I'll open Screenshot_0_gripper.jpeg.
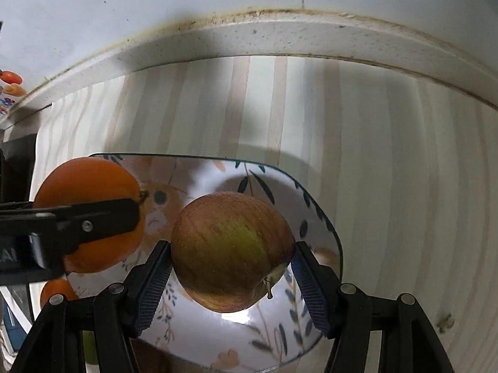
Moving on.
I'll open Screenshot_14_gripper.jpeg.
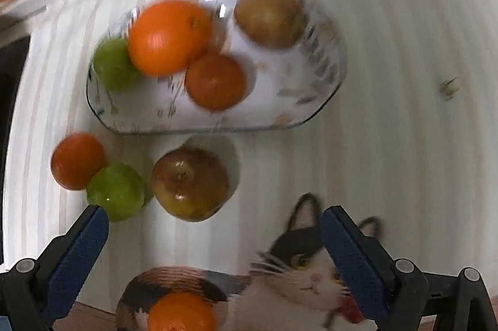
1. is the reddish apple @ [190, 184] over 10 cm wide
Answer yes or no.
No.
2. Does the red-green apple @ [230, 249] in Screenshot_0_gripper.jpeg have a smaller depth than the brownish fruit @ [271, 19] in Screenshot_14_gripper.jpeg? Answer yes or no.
Yes.
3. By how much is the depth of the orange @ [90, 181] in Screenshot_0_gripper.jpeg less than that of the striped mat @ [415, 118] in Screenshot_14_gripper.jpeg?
9.6 cm.
